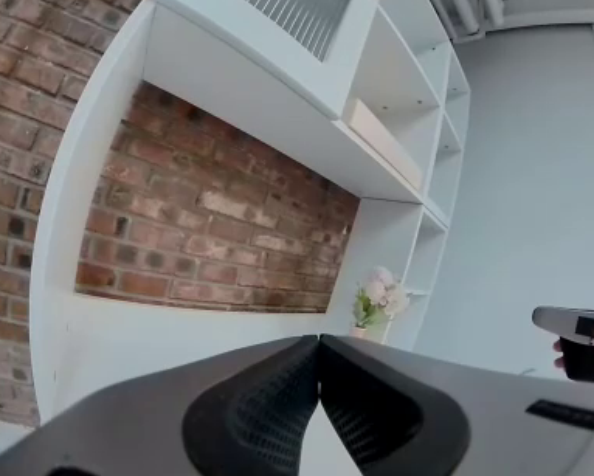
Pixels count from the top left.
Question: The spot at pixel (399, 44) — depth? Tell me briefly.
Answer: 16.4 inches from the camera.

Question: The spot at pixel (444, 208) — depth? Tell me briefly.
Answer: 30.7 inches from the camera.

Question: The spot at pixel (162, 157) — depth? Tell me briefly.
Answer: 18.4 inches from the camera.

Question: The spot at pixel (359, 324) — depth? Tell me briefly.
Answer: 23.3 inches from the camera.

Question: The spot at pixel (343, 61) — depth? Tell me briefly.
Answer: 12.0 inches from the camera.

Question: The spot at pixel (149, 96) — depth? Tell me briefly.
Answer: 16.3 inches from the camera.

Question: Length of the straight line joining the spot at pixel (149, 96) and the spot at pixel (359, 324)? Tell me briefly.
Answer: Straight line: 29.2 inches.

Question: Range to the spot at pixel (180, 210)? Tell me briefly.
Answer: Roughly 20.5 inches.

